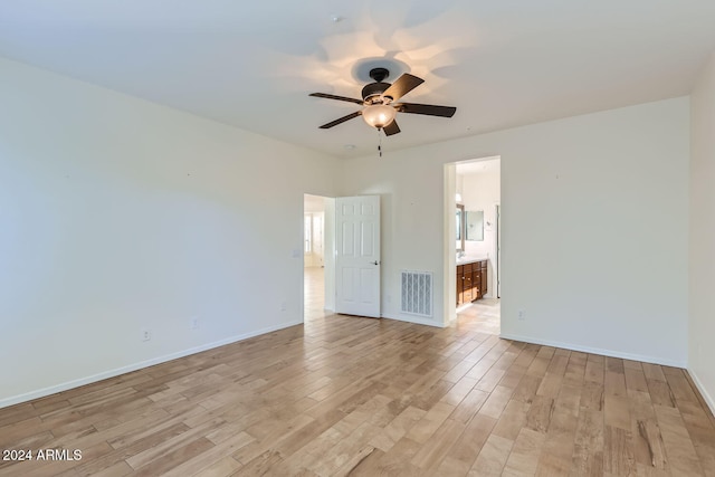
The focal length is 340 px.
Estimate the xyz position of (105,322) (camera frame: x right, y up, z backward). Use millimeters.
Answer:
(-2399, -798, -3205)

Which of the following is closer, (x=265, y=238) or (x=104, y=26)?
(x=104, y=26)

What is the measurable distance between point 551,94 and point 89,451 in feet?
15.2

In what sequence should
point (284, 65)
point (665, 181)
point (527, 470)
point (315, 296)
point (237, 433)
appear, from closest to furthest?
point (527, 470)
point (237, 433)
point (284, 65)
point (665, 181)
point (315, 296)

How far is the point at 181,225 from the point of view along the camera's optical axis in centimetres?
379

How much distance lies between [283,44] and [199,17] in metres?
0.55

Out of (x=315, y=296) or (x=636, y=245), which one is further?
(x=315, y=296)

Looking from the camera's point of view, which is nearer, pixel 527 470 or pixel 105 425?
pixel 527 470

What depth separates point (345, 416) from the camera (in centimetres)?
249

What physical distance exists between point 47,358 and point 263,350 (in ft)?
6.24

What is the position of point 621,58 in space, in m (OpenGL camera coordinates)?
(2.07, 1.41, -2.63)

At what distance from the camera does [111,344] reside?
3.24 metres

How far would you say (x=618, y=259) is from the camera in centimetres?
369

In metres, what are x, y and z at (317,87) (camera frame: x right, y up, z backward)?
(-0.36, 1.38, -3.09)

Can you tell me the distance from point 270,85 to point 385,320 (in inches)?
149

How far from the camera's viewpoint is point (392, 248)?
216 inches

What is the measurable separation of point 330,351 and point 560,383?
2319 mm

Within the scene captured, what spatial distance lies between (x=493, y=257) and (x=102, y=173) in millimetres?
6731

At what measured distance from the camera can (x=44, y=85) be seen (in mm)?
2867

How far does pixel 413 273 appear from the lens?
5230 mm

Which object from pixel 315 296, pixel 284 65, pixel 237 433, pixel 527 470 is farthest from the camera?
pixel 315 296

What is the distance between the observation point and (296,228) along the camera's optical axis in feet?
16.8

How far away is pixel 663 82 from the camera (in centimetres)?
304
